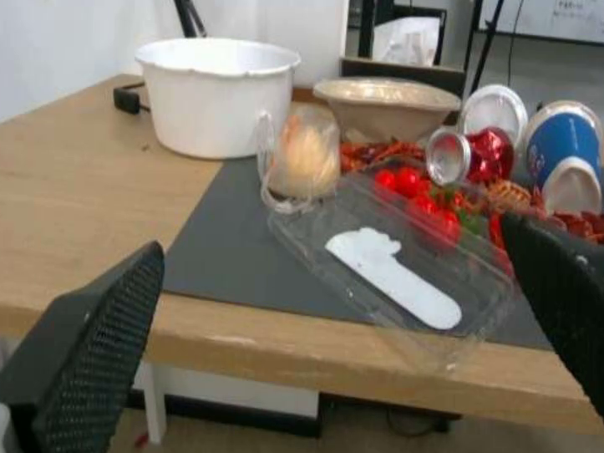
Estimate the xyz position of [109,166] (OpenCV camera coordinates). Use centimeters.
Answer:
(-22.7, -5.3, 47.6)

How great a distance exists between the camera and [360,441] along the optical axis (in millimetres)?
1157

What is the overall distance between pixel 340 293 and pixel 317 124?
0.175 meters

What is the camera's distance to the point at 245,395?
1.133 meters

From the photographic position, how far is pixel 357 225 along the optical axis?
382mm

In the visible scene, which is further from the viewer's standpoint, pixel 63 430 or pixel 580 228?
pixel 580 228

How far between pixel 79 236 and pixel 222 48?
0.371 m

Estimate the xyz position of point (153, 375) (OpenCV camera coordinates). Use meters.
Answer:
(-0.374, 0.284, 1.034)

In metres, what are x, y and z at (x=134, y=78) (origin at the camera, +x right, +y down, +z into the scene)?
(-0.349, -0.232, 0.839)

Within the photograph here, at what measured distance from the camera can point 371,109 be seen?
0.518 m

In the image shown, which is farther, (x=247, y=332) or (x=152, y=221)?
(x=152, y=221)

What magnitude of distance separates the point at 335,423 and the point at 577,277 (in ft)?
3.909

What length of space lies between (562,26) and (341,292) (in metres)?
2.772

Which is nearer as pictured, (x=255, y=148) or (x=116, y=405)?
(x=116, y=405)

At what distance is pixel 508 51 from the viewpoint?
271.8 cm

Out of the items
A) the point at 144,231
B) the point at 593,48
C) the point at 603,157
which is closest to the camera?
the point at 144,231

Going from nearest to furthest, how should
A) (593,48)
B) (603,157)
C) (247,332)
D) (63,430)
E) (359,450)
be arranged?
1. (63,430)
2. (247,332)
3. (603,157)
4. (359,450)
5. (593,48)

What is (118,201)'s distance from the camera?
0.408m

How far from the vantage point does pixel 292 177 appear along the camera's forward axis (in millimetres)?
418

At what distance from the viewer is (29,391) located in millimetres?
67

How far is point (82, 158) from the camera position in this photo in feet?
1.598

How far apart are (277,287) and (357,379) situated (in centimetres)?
8.4

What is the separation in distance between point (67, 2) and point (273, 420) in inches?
36.21
